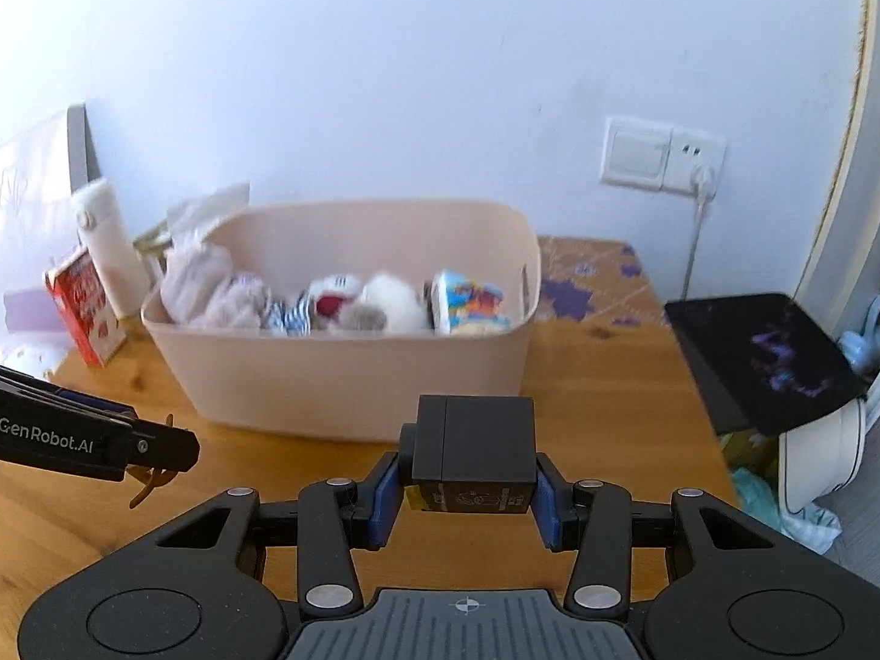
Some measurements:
Can I get the width of the black box at pixel 474,458? In inches, please. My estimate is 1.2 in.
How far off is the beige basket at pixel 319,387 from whoever took this picture? In inches, please. Maybe 11.0 in.
How much distance separates the camera from the black box at pixel 474,458? In inches, please. Somewhere near 4.5 in.
How far away does the red carton at pixel 96,331 sit from the point where this was shot? In inches, please. About 15.0 in.
